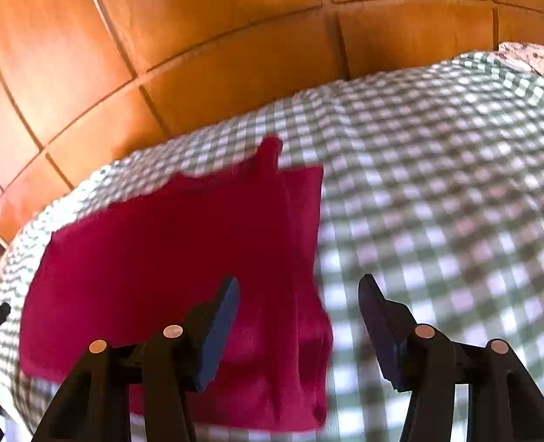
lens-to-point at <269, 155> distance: 28.6 cm
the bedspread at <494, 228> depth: 16.3 cm
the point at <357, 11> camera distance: 35.4 cm
